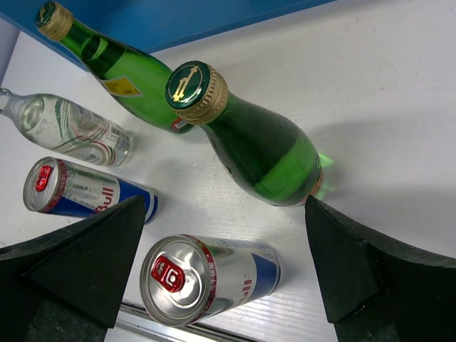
Check which is nearer my gripper tips — the blue-silver can at pixel [60, 187] or the green bottle at pixel [266, 153].
Answer:
the green bottle
